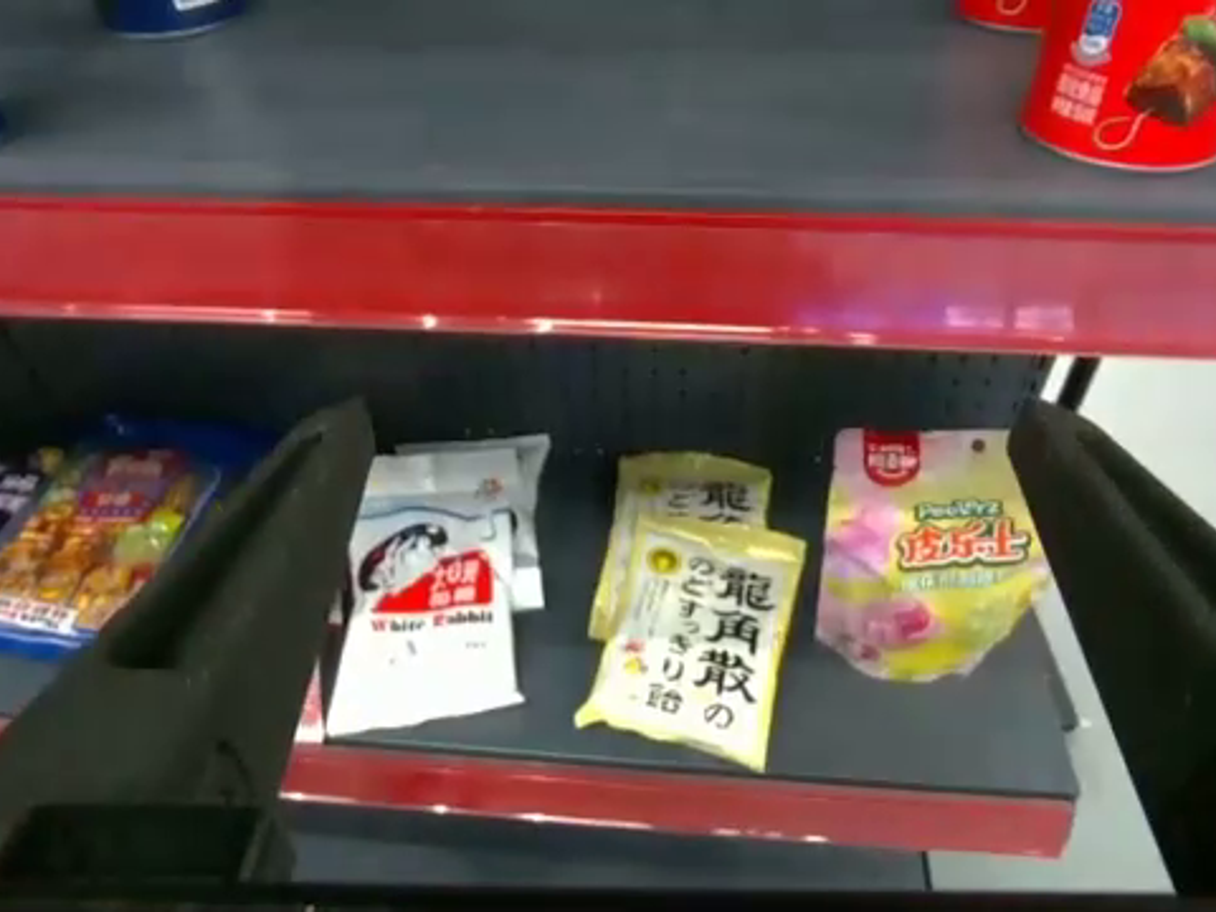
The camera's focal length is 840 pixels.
Does the yellow bag at (685,687) fit in 5 centimetres of space side to side? -> No
